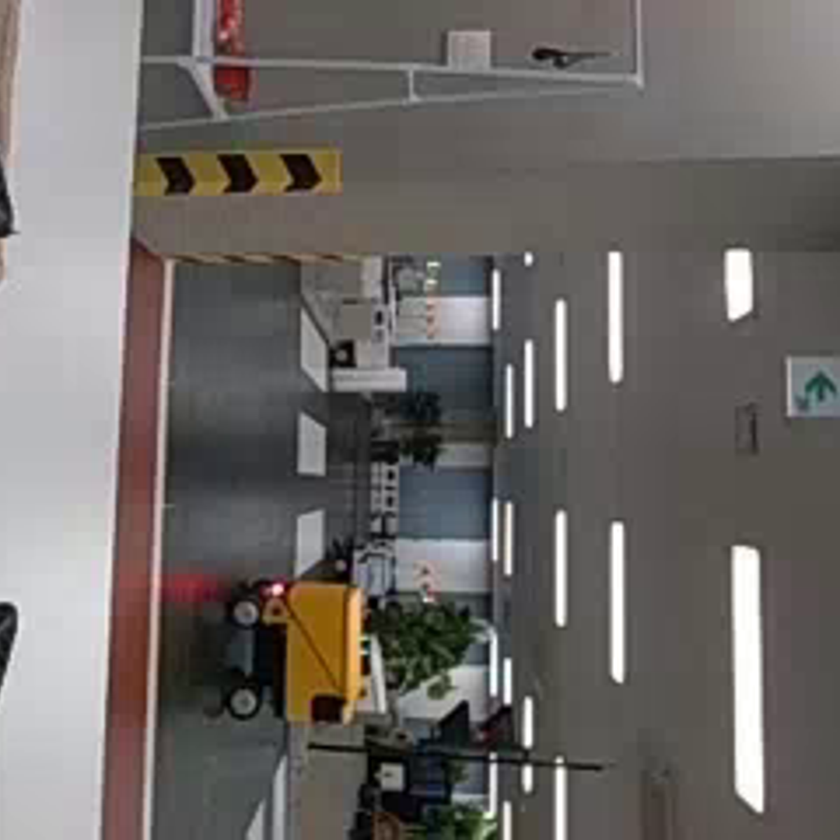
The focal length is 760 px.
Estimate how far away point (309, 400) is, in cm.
759.0
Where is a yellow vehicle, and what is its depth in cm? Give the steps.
Pixel: (302, 617)
Edges: (295, 582), (295, 719)
Apparent span = 719 - 582 = 137 px
Actual span ≈ 74.1 cm
Distance from the camera = focal length · actual span / apparent span = 760 · 74.1 / 137 = 411.1 cm
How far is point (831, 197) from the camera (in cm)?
224.8
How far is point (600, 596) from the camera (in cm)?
693.6
